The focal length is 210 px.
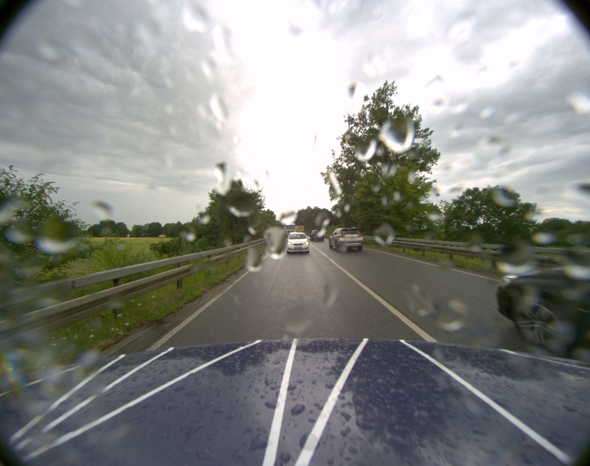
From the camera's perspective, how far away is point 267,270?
924 centimetres

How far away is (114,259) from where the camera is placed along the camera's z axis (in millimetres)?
6192

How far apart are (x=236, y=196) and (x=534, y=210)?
4031cm

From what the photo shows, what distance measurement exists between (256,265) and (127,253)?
5.38m

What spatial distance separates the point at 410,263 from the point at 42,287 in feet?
39.5

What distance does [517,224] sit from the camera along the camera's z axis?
2713cm

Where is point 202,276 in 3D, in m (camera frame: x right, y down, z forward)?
(-3.43, 1.50, 7.59)

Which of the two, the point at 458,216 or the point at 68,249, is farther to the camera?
the point at 458,216

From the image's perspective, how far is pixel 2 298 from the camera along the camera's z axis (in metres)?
3.51

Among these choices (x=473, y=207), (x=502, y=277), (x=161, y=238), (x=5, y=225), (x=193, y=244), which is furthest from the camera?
(x=473, y=207)

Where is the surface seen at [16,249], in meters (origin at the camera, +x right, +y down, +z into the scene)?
(-5.16, 0.27, 3.82)

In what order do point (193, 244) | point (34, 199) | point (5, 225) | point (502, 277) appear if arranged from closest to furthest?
point (5, 225)
point (34, 199)
point (502, 277)
point (193, 244)

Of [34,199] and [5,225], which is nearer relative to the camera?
[5,225]

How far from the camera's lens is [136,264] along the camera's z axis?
673 cm

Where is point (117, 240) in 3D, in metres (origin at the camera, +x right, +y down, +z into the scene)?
(-5.52, 0.15, 6.38)

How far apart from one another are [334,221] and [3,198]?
6620 centimetres

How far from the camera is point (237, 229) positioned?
88.0 feet

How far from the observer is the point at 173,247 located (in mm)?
24893

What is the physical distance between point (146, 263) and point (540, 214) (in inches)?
1756

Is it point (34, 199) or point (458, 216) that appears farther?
point (458, 216)

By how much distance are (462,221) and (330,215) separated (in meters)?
39.4

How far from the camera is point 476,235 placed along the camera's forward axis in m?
30.3

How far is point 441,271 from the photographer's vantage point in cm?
787
